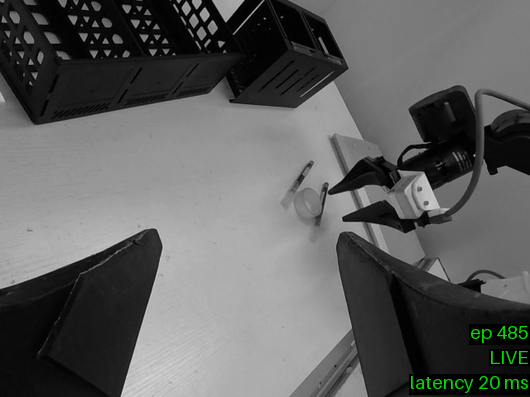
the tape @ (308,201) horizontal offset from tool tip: right by 8.8 centimeters
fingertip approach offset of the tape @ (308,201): 27.0 centimeters
